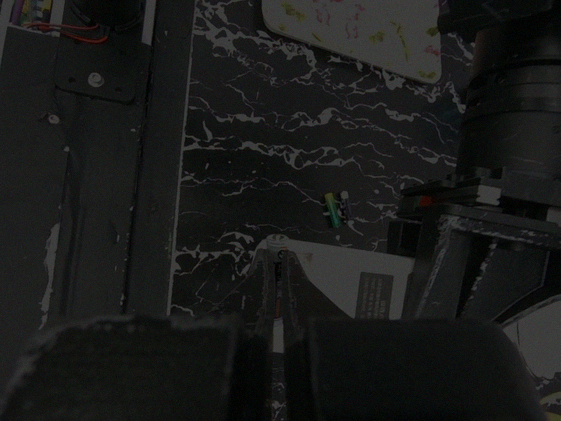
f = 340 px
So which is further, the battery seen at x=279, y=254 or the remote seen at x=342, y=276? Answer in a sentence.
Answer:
That would be the remote.
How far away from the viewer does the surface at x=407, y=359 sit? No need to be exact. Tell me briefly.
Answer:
3 centimeters.
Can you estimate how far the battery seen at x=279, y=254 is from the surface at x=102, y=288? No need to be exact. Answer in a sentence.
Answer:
I'd say 25 centimeters.
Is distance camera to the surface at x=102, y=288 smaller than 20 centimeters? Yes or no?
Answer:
no
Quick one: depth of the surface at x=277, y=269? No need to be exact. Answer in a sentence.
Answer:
It's roughly 12 centimeters from the lens.
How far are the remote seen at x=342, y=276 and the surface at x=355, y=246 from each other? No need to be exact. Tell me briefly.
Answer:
Best guess: 29 centimeters.
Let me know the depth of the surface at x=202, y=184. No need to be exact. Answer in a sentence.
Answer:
That's 37 centimeters.
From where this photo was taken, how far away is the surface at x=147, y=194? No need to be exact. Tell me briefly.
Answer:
Looks like 35 centimeters.
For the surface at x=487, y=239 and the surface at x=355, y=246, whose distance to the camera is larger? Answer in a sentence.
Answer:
The farther one is the surface at x=355, y=246.
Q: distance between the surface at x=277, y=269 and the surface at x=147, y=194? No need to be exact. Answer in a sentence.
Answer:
That's roughly 27 centimeters.
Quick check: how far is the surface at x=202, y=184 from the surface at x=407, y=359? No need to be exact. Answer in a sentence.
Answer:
The distance is about 36 centimeters.
